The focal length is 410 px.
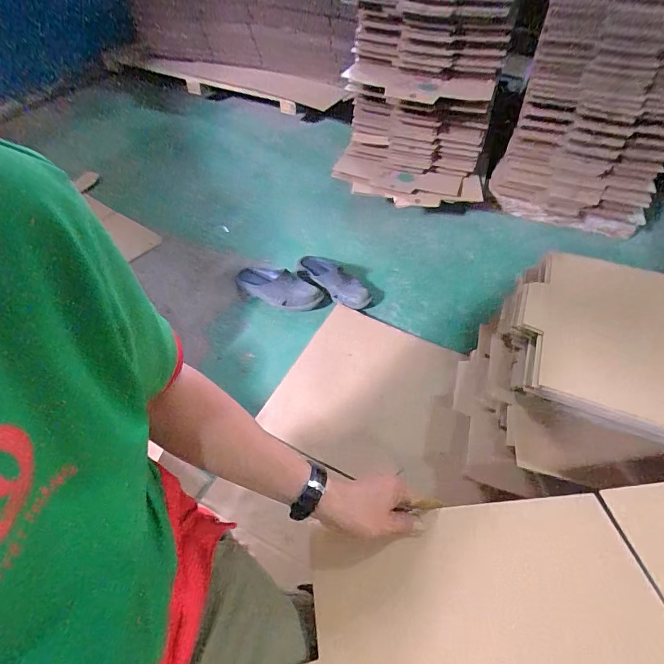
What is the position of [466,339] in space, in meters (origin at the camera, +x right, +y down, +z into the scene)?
(0.338, 0.018, 1.038)

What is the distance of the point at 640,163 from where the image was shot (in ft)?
3.940

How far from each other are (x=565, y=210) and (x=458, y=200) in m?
0.373

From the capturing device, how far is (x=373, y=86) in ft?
3.579

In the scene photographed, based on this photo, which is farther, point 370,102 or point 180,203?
point 180,203

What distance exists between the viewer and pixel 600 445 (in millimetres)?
704

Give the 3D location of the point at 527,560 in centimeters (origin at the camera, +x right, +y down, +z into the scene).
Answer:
(22.1, 25.8, 46.6)

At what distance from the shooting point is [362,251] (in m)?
1.328

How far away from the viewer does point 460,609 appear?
1.448 feet

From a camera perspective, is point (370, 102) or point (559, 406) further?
point (370, 102)

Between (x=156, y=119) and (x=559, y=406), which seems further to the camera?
(x=156, y=119)

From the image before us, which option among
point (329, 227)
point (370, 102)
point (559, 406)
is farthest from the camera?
point (329, 227)

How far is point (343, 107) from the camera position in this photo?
4.926 ft

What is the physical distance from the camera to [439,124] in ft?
3.956

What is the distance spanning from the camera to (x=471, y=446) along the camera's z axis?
788 millimetres

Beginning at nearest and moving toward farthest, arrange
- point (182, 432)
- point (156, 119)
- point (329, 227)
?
point (182, 432) → point (329, 227) → point (156, 119)

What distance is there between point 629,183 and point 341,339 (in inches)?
39.89

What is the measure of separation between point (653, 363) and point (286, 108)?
152.6 cm

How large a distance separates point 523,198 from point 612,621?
4.188 feet

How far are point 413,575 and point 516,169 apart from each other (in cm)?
131.8

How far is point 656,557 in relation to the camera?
1.633ft

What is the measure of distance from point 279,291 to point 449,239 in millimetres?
592

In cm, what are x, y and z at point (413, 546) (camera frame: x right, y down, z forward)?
(9.4, 24.8, 47.8)
